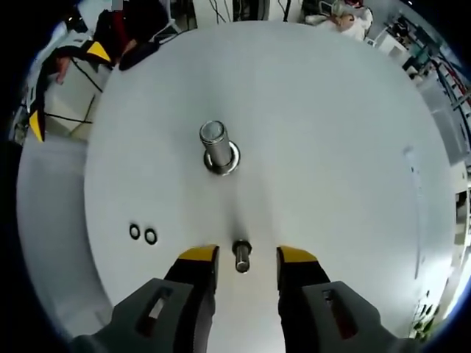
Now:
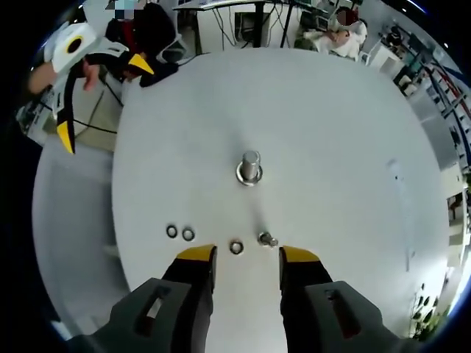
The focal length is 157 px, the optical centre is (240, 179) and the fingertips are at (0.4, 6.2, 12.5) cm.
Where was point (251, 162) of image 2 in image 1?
[211, 140]
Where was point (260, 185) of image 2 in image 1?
[239, 174]
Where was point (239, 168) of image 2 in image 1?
[208, 153]
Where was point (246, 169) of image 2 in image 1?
[213, 152]
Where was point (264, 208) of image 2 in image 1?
[242, 202]
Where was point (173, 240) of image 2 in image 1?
[136, 241]
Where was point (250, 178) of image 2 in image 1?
[222, 164]
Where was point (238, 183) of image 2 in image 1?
[209, 172]
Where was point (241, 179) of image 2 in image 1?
[210, 166]
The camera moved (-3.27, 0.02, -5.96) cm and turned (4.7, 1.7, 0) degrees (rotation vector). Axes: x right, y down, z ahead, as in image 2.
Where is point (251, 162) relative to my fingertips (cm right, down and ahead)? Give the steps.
Same point in image 1: (211, 140)
Lens distortion: small
Without the rotation = (211, 140) rotated by (-4.7, -1.7, 0) degrees = (207, 153)
Parallax in x = 207 − 251 = -44 px
Pixels from centre = 207 − 240 = -33 px
Depth = (focal length × move right − pixels from centre × move ahead) ÷ parallax = (157 × (-3.27) − (-33) × (-5.96)) ÷ (-44) = (-513.39 − 196.68) ÷ (-44) = -710.07 ÷ (-44) = 16.1 cm
Right of the camera = (x − centre x) × depth ÷ focal length = (251 − 240) × 16.1 ÷ 157 = 1.1 cm
Down from the camera = (y − centre y) × depth ÷ focal length = (162 − 179) × 16.1 ÷ 157 = -1.7 cm
From the fingertips = (right, down, depth) − fingertips = (1.1, -1.7, 16.1) − (0.4, 6.2, 12.5) = (0.7, -7.9, 3.6) cm
Is that point where the fingertips would close? no
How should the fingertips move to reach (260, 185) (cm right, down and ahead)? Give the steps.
Same point in image 1: (239, 174)
Lens distortion: small
Without the rotation = (239, 174) rotated by (-4.7, -1.7, 0) degrees = (234, 187)
Parallax in x = 234 − 260 = -26 px
Pixels from centre = 234 − 240 = -6 px
Depth = (focal length × move right − pixels from centre × move ahead) ÷ parallax = (157 × (-3.27) − (-6) × (-5.96)) ÷ (-26) = (-513.39 − 35.76) ÷ (-26) = -549.15 ÷ (-26) = 21.1 cm
Right of the camera = (x − centre x) × depth ÷ focal length = (260 − 240) × 21.1 ÷ 157 = 2.7 cm
Down from the camera = (y − centre y) × depth ÷ focal length = (185 − 179) × 21.1 ÷ 157 = 0.8 cm
From the fingertips = (right, down, depth) − fingertips = (2.7, 0.8, 21.1) − (0.4, 6.2, 12.5) = (2.3, -5.4, 8.6) cm
Is that point where the fingertips would close? no
